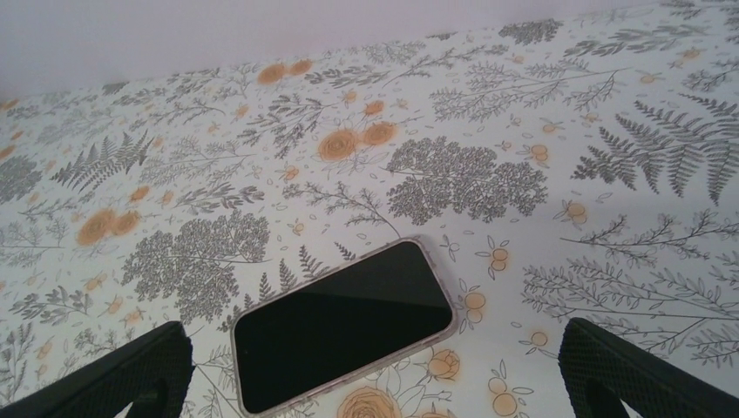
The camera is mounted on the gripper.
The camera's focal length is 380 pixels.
Operator: Left of the end effector or right of it, where's the case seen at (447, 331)?
Robot: Right.
Operator: from the fingertips, is the phone under 6 centimeters away
Robot: No.
Operator: Does the TCP fall short of the case after 5 centimeters along its heading?
Robot: Yes.
